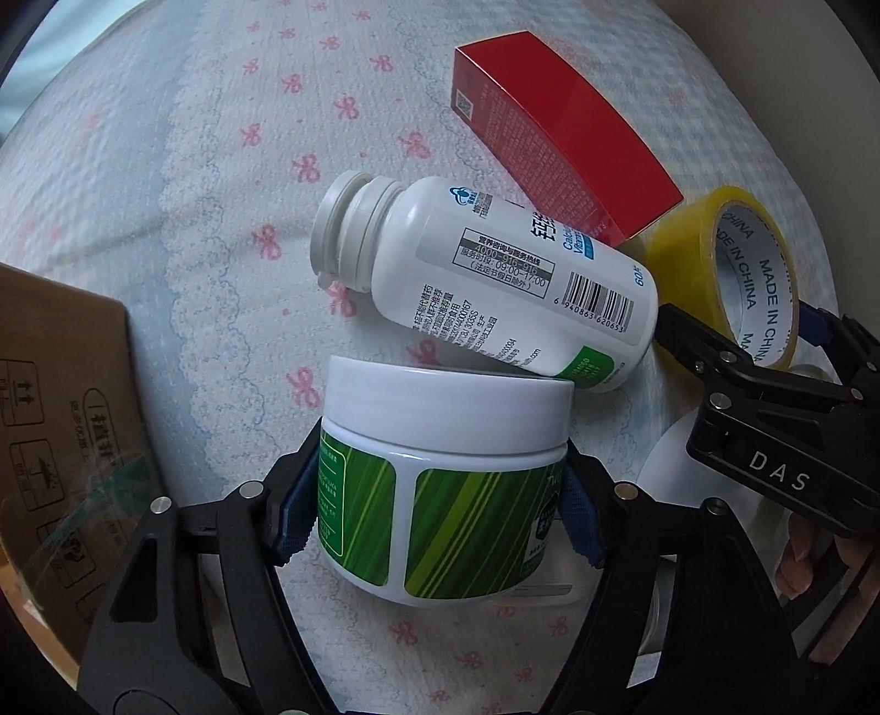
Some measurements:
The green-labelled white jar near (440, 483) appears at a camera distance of 6 centimetres.
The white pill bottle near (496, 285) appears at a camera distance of 8 centimetres.
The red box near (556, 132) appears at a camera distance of 10 centimetres.
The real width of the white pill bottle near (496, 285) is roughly 4 centimetres.
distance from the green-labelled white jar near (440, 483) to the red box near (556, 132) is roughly 11 centimetres
